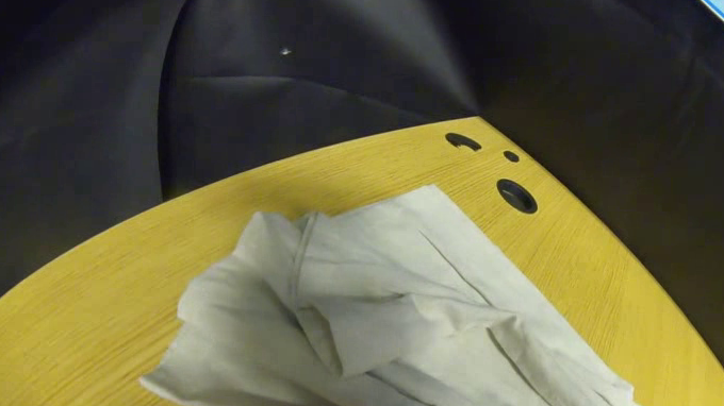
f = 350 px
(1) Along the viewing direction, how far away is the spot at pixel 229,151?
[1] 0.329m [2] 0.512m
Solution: [2]
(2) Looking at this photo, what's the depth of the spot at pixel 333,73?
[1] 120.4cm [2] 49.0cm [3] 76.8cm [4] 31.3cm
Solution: [2]
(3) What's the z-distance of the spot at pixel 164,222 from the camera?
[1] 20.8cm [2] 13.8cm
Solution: [1]
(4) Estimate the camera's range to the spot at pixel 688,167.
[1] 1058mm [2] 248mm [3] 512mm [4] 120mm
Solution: [2]
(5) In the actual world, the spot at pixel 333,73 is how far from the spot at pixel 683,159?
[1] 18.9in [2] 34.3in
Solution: [1]
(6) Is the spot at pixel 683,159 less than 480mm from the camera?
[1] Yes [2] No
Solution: [1]
